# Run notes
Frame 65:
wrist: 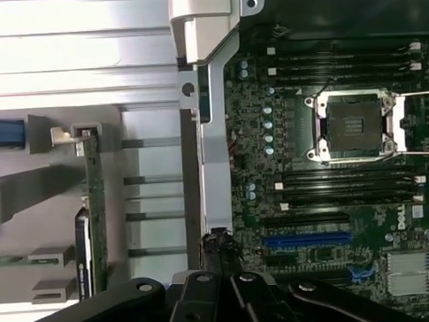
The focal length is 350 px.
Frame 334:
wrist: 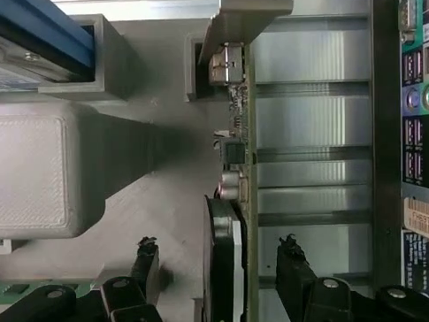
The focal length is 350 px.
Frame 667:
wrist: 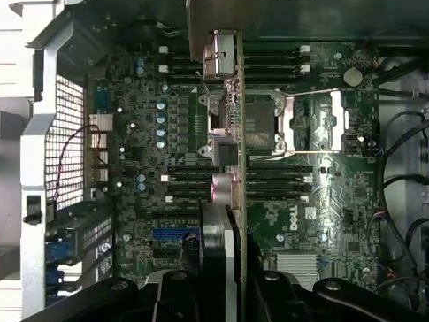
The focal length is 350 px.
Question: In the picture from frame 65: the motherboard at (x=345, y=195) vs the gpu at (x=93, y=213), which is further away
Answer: Of the motherboard at (x=345, y=195) and the gpu at (x=93, y=213), the camera is farther from the motherboard.

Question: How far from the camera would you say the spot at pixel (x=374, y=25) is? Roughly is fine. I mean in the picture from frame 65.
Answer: The picture puts the spot at pixel (x=374, y=25) at a depth of 13 in.

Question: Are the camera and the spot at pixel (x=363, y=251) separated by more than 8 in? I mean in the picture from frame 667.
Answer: Yep.

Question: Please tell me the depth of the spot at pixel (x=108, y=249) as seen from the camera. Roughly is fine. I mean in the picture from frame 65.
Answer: The picture puts the spot at pixel (x=108, y=249) at a depth of 15 in.

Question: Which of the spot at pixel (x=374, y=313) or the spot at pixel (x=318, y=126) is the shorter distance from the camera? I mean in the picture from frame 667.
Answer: Between the spot at pixel (x=374, y=313) and the spot at pixel (x=318, y=126), the one that comes first in depth is the spot at pixel (x=374, y=313).

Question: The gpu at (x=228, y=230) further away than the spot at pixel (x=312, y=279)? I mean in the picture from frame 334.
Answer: Yep.

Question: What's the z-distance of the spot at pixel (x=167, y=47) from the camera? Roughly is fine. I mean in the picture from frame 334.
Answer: Measured from the camera, the spot at pixel (x=167, y=47) is 8 in away.

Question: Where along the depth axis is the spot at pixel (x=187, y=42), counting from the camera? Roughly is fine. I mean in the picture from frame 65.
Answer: The camera's distance to the spot at pixel (x=187, y=42) comes out to 9 in.

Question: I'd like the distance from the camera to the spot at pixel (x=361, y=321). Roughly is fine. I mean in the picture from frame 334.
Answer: The camera sees the spot at pixel (x=361, y=321) at a depth of 4 in.

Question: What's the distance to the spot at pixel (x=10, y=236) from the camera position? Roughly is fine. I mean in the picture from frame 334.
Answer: The picture puts the spot at pixel (x=10, y=236) at a depth of 3 in.

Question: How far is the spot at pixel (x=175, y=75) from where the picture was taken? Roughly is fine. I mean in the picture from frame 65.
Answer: From the lens, the spot at pixel (x=175, y=75) is about 15 in away.

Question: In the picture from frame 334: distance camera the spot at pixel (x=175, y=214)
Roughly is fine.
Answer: Along the camera's viewing axis, the spot at pixel (x=175, y=214) is 8 in out.

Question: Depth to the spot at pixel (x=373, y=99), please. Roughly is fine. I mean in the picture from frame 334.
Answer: The depth of the spot at pixel (x=373, y=99) is 8 in.

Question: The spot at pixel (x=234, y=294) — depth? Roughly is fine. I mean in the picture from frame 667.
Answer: Looking through the camera, the spot at pixel (x=234, y=294) is about 5 in away.

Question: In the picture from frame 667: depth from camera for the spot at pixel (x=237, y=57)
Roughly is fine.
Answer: Along the camera's viewing axis, the spot at pixel (x=237, y=57) is 5 in out.

